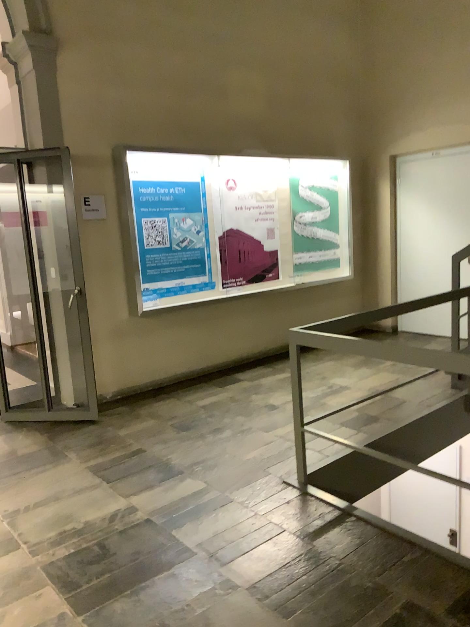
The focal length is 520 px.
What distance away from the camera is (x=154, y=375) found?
4.99 metres

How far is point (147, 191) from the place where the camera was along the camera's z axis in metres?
4.71

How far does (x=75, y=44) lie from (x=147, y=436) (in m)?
3.18

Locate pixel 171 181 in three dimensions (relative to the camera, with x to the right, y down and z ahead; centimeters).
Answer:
(-59, -117, 488)

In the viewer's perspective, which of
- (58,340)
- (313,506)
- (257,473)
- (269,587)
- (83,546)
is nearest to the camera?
(269,587)

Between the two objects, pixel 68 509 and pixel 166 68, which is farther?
pixel 166 68

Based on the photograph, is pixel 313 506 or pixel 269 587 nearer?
pixel 269 587

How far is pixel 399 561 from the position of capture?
2.23m

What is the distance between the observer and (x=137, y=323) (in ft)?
15.7

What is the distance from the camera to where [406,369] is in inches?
182

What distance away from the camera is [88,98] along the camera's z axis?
14.3 feet

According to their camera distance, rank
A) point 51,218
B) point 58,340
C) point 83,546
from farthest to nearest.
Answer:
1. point 58,340
2. point 51,218
3. point 83,546

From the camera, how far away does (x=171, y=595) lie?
212 cm

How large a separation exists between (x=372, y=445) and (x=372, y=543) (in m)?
1.35

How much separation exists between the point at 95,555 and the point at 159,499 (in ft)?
1.73

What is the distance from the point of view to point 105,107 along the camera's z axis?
447 cm

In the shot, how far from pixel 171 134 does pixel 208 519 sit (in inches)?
139

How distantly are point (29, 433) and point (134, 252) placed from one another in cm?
173

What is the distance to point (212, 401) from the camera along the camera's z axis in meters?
4.49

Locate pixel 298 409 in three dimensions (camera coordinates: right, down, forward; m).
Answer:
(0.36, 0.57, 2.88)

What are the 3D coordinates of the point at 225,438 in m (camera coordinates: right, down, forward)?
(-0.06, 0.93, 3.66)

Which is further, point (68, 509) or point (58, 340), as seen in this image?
point (58, 340)

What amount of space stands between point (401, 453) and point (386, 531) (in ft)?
4.45
